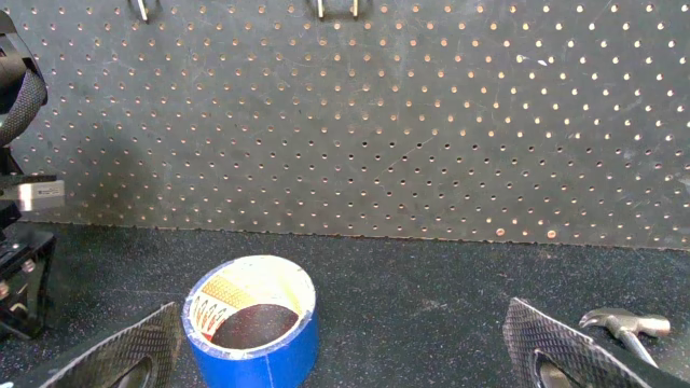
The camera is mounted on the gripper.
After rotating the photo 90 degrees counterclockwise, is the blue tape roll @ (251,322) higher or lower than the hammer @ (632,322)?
Lower.

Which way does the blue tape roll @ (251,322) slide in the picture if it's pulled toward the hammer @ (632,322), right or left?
Right.

